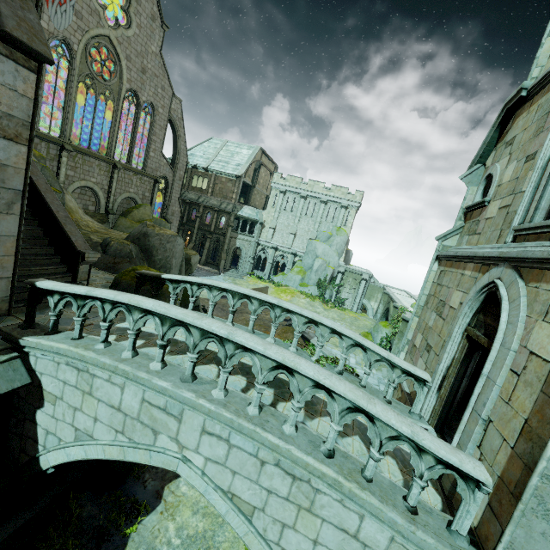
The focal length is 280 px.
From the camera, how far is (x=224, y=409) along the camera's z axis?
14.9 ft

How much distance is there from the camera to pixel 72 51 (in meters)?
20.7

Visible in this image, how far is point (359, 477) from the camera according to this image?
4.21m

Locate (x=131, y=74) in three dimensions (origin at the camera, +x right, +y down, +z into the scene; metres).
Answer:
(-13.33, -18.70, 25.62)

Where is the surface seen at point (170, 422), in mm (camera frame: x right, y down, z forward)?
(-1884, 2659, 4961)

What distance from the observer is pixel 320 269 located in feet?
128

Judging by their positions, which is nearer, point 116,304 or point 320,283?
point 116,304

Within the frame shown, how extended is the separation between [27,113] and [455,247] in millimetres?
12208

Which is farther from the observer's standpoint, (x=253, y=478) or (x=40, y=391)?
(x=40, y=391)

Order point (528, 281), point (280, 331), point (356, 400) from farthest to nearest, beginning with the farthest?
point (280, 331) → point (528, 281) → point (356, 400)

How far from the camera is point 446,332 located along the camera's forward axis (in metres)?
7.34

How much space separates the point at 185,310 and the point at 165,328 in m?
0.51

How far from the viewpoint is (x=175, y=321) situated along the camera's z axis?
5027mm

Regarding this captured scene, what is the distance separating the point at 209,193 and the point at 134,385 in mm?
41702

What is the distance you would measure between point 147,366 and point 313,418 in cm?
342

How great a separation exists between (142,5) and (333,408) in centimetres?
3550

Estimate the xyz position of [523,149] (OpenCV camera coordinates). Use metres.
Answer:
(6.16, -3.09, 6.80)

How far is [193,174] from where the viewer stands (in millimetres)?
43844

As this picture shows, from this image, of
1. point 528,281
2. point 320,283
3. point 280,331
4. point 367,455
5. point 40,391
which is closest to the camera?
point 528,281

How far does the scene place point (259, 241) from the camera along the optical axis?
43.8 metres

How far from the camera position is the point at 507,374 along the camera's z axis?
4.48m

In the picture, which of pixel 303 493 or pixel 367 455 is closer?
pixel 303 493

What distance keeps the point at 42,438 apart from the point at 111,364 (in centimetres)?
294
